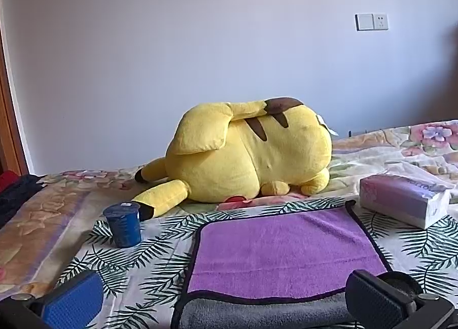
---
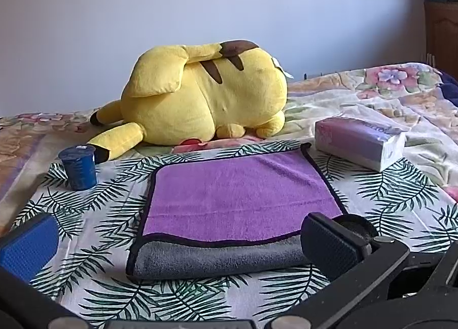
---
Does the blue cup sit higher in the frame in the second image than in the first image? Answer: Yes.
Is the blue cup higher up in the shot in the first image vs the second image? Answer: No.
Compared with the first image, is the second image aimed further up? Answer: No.
